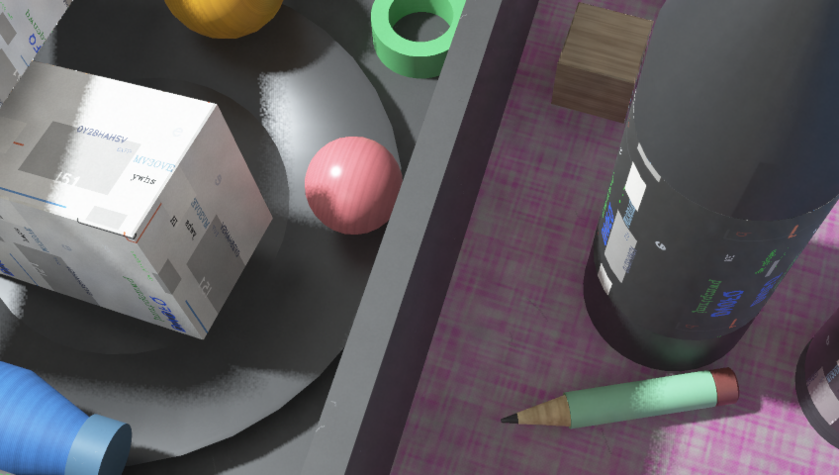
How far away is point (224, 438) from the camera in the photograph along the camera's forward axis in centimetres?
46.0

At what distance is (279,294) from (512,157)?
0.130m

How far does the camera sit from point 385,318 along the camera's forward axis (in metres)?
0.373

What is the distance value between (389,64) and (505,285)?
0.128m

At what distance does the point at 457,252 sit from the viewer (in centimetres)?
50.6

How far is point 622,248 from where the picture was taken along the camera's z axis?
1.377 feet

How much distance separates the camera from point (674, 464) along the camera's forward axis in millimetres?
470

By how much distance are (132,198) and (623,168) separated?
0.177 metres

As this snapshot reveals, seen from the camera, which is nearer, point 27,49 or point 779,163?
point 779,163

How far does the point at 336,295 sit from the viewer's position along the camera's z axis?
0.488 meters

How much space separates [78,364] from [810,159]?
1.044 feet

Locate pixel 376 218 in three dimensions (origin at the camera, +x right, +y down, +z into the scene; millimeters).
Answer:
(-18, -8, 476)

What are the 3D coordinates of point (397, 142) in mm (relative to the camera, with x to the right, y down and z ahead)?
(-11, -45, 536)

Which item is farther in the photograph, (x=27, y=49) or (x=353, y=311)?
(x=353, y=311)

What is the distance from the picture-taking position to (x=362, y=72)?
21.03 inches

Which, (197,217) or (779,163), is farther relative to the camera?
(197,217)

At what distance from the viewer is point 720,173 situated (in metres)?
0.333
